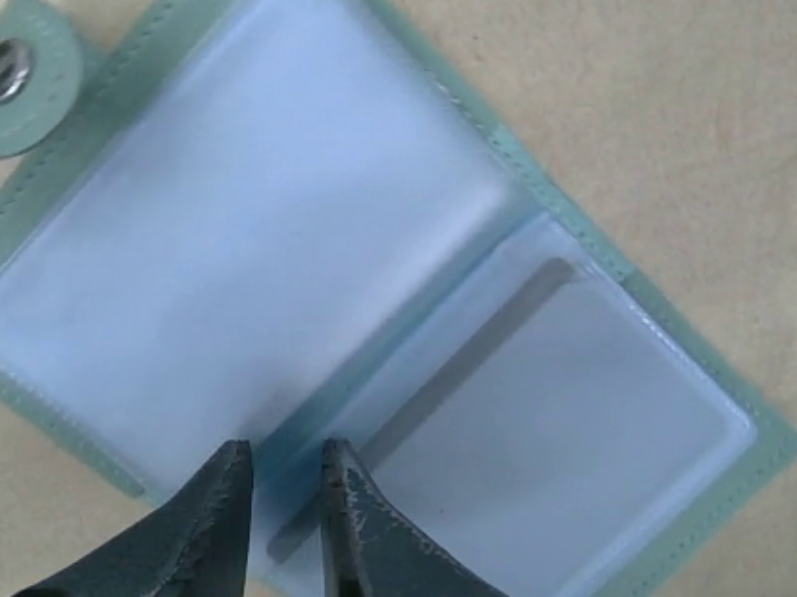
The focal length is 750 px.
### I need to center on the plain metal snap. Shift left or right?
left

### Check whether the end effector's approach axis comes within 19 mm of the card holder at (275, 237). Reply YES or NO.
NO

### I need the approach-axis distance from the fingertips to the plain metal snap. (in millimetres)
approximately 15 mm

